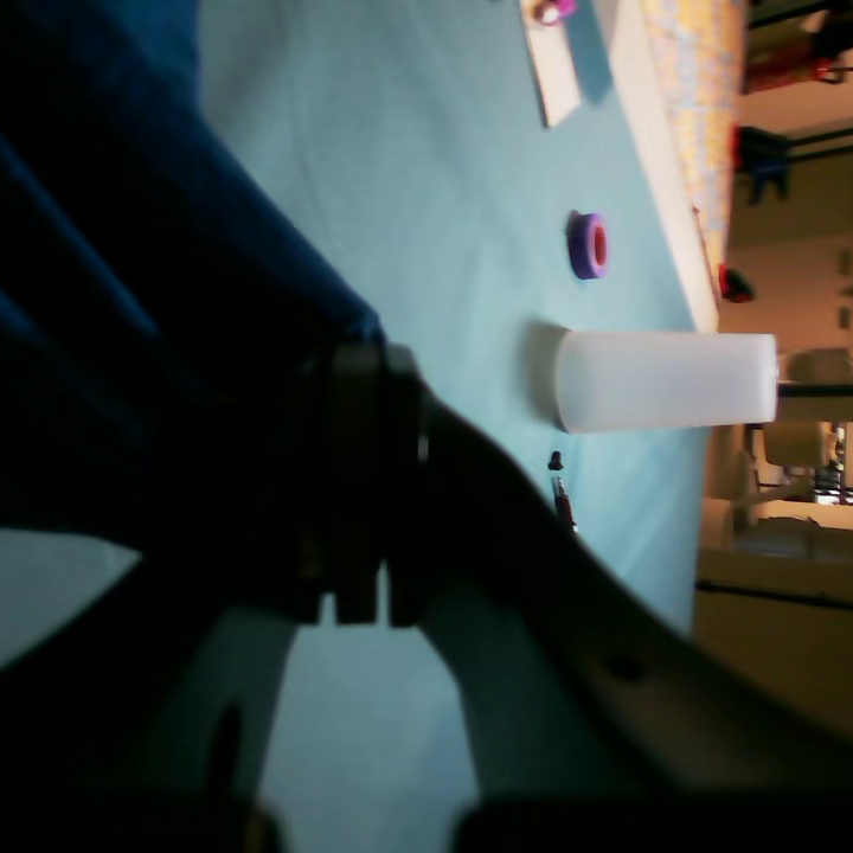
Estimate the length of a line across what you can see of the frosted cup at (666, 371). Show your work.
True span ≈ 6.5 cm
Edges: (666, 332), (666, 427)
Apparent span = 427 - 332 = 95 px
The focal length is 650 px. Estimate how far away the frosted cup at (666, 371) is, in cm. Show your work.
Depth = focal length · true span / apparent span = 650 · 6.5 / 95 = 44.5 cm
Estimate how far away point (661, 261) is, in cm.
73.6
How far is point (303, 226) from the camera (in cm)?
24.6
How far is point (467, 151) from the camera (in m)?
0.353
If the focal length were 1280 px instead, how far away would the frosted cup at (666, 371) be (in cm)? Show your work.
Depth = focal length · true span / apparent span = 1280 · 6.5 / 95 = 87.6 cm
